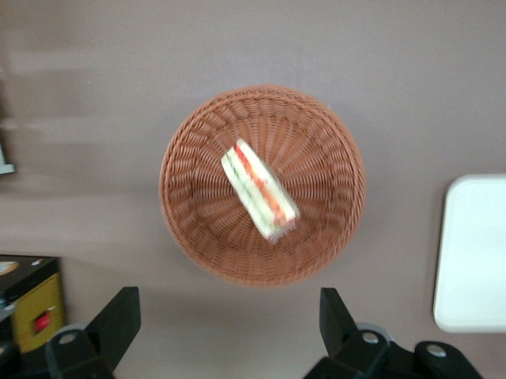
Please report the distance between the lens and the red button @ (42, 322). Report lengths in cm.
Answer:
48.0cm
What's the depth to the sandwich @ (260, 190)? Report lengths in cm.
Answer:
39.2cm
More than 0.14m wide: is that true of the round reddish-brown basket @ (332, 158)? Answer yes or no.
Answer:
yes
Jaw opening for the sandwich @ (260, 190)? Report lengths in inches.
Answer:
2.1in
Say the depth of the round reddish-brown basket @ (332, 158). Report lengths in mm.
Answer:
460mm
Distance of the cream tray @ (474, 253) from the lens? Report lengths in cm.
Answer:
50.3cm
